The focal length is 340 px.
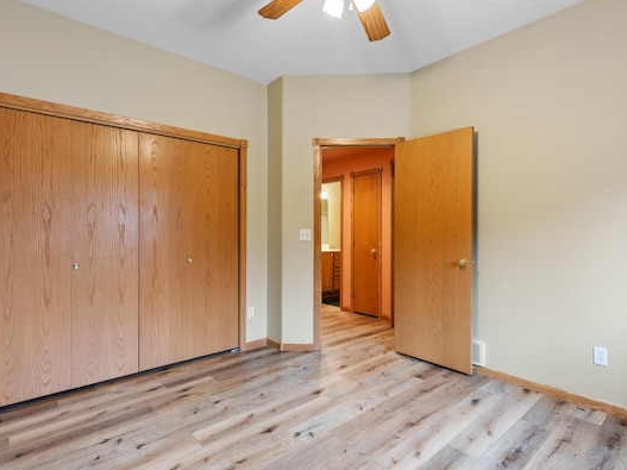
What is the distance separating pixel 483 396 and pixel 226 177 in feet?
8.95

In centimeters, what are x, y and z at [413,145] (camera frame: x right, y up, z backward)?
(90, 80, -301)

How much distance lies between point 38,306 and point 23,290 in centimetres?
14

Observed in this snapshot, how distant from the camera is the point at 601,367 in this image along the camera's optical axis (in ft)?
7.01

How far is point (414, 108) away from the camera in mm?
3153

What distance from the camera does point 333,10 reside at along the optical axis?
5.79ft

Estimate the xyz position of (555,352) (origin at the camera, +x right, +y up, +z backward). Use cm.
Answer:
(169, -82, -234)

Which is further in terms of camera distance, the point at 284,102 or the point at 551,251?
the point at 284,102

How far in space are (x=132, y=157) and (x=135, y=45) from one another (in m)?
0.89

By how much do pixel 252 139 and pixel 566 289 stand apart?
2914mm

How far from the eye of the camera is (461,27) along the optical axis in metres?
2.46

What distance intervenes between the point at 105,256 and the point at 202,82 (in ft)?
5.56

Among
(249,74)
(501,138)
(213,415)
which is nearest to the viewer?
(213,415)

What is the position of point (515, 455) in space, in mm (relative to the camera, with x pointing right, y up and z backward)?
(1038, -1126, -1730)

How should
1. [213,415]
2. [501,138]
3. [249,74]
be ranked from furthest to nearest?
1. [249,74]
2. [501,138]
3. [213,415]

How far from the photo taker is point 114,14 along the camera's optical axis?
2407 mm

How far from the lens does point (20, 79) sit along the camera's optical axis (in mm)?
2277

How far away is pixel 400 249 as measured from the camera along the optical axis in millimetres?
3160

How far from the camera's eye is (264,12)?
6.17 feet

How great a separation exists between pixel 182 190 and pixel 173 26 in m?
1.24

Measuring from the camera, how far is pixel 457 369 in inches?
109

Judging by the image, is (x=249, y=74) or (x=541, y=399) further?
(x=249, y=74)
